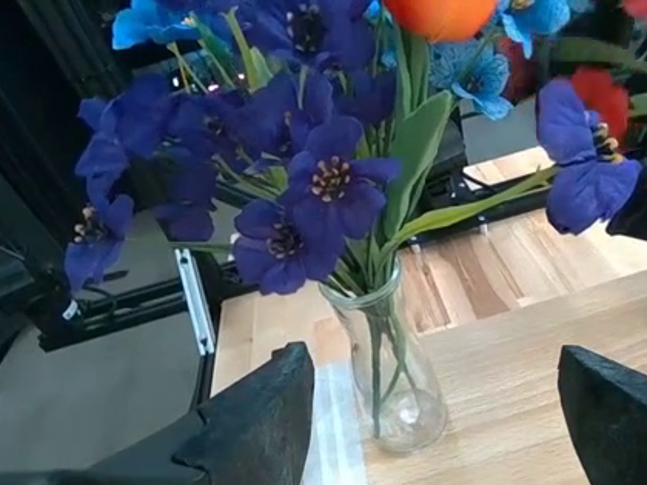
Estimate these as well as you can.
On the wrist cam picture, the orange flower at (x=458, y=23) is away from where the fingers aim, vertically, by three inches up.
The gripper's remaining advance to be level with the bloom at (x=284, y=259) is two inches.
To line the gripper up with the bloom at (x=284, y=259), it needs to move two inches to the left.
